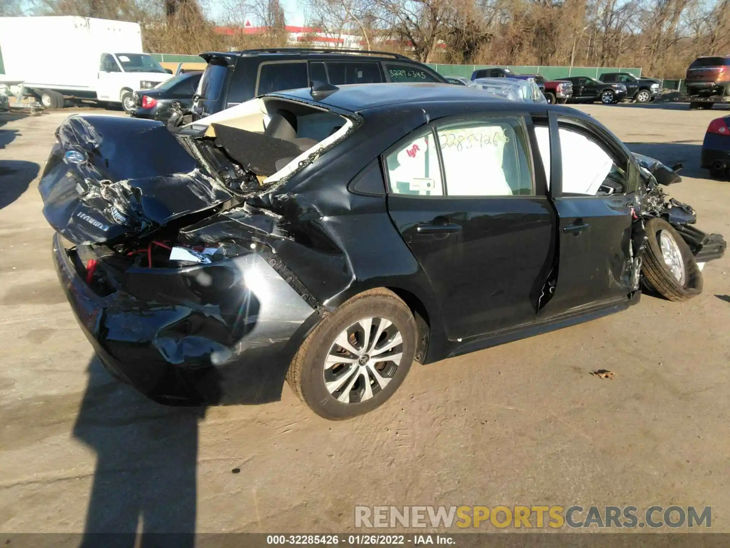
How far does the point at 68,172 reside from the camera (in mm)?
3150

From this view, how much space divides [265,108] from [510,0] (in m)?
46.9

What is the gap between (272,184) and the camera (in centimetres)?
292

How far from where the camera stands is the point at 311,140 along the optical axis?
4043 millimetres

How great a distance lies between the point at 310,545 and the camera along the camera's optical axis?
245 centimetres

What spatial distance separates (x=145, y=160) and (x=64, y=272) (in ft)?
2.63

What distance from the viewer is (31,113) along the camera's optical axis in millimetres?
19781

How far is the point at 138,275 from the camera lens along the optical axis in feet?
8.75

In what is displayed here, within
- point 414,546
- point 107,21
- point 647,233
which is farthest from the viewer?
point 107,21

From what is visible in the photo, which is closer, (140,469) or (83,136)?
(140,469)

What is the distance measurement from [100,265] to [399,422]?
6.12 ft

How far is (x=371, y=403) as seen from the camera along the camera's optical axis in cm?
323

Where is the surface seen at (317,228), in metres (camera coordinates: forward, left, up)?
(2.81, 0.24, 0.23)

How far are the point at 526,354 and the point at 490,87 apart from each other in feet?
43.5

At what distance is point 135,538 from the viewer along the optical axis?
2.40 m

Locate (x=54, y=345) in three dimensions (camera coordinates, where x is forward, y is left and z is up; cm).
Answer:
(390, 217, -50)

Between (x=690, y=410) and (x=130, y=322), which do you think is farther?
(x=690, y=410)

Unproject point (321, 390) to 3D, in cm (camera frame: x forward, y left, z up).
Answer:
(299, 23, -62)

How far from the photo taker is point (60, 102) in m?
21.1

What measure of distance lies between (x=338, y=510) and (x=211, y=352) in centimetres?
95

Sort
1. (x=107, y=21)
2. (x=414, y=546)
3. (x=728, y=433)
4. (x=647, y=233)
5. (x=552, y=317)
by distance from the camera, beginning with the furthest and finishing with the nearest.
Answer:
(x=107, y=21), (x=647, y=233), (x=552, y=317), (x=728, y=433), (x=414, y=546)

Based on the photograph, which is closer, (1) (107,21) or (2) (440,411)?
(2) (440,411)

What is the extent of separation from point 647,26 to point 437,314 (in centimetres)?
5857
